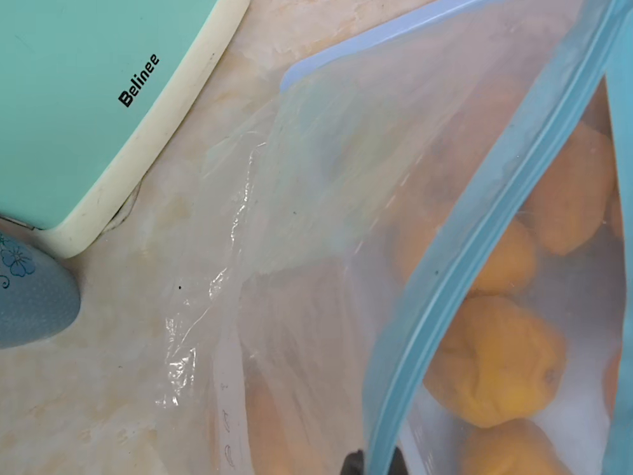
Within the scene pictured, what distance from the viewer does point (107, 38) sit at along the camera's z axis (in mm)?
301

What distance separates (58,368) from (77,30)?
0.228m

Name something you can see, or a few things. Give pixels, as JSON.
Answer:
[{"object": "open bag", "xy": [410, 167]}]

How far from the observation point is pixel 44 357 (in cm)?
35.5

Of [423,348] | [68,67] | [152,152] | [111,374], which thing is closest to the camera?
[423,348]

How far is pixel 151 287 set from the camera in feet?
1.149

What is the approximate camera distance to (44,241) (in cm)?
34.1

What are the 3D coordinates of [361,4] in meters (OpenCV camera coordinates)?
(0.044, -0.197, 0.380)

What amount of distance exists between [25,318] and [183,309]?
9.6cm

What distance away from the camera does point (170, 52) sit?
0.345 m

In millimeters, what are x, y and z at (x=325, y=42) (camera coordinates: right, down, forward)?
(11, -162, 379)

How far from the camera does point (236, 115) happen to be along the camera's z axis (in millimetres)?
377

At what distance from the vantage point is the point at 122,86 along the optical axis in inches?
12.78

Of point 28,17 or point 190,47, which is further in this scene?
point 190,47

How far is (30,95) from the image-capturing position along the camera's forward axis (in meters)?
0.280

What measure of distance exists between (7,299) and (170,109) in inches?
6.59
